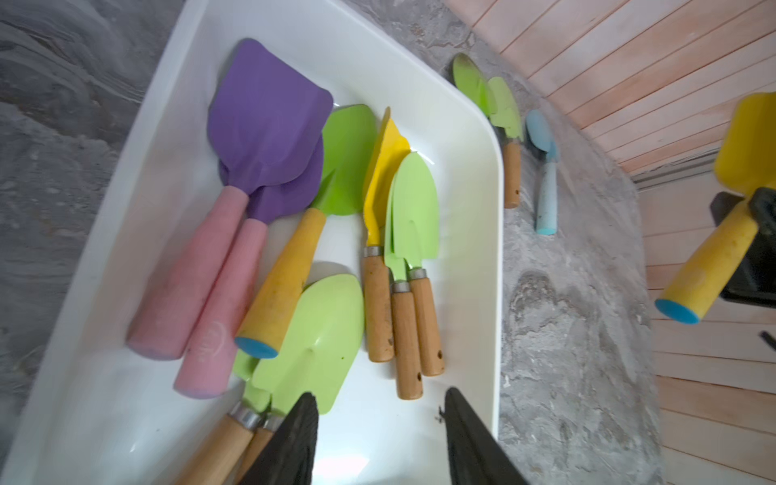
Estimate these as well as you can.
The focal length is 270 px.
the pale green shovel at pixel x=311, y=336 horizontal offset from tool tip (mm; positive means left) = +49
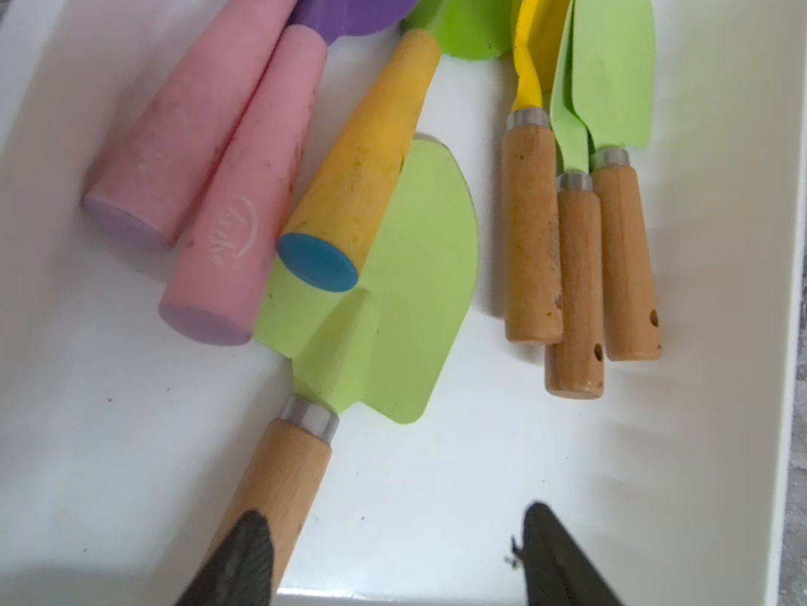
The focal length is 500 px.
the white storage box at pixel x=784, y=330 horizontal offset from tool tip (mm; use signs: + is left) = -141
